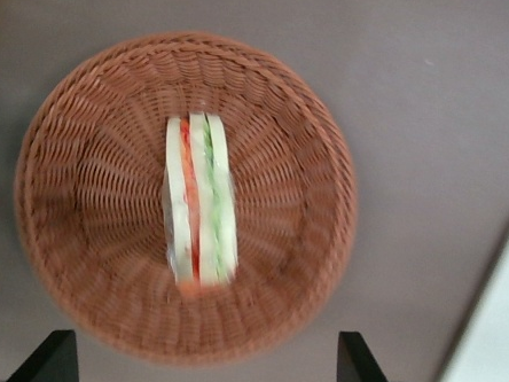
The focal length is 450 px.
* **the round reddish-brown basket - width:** 29 centimeters
